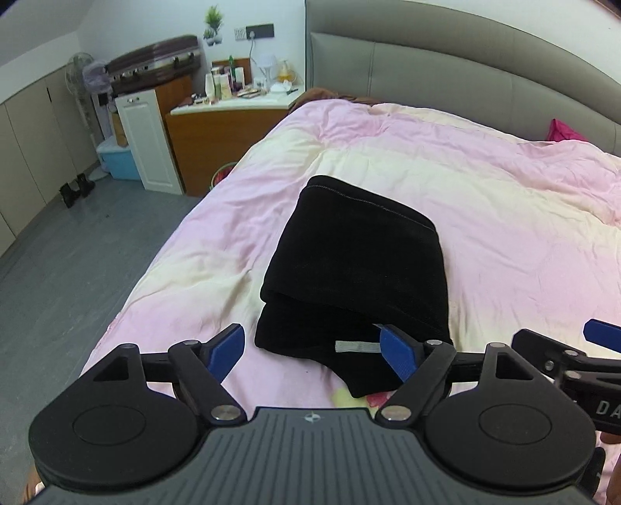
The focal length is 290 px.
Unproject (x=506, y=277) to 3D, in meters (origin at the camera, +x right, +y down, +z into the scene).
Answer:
(0.359, 0.036, 0.446)

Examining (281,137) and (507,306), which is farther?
(281,137)

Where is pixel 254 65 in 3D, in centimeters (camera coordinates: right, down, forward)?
(-32.2, -108.0, 133.6)

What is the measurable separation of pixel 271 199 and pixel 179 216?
1.174 metres

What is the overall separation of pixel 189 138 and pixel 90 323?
1099 millimetres

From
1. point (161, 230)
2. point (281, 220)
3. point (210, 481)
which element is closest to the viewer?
point (210, 481)

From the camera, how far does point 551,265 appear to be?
0.450 m

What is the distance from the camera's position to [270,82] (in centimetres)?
134.6

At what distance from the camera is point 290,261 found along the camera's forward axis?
40.1 centimetres

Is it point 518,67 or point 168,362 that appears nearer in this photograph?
point 168,362

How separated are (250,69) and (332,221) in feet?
4.657

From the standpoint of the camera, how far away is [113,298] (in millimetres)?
1181

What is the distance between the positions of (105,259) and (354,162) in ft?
4.883

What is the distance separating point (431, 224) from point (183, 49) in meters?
1.640

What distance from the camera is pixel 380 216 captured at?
0.442 meters

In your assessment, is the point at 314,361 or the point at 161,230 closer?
the point at 314,361

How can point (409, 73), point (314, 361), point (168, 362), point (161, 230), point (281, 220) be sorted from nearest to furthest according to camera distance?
point (168, 362) → point (314, 361) → point (281, 220) → point (409, 73) → point (161, 230)

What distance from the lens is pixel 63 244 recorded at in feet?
4.822

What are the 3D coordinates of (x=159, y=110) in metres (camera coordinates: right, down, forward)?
(-0.842, -0.810, 1.282)

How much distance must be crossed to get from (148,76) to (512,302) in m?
1.807

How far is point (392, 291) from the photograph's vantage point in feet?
1.217

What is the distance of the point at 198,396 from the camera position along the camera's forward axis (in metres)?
0.065

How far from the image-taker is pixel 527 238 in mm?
501
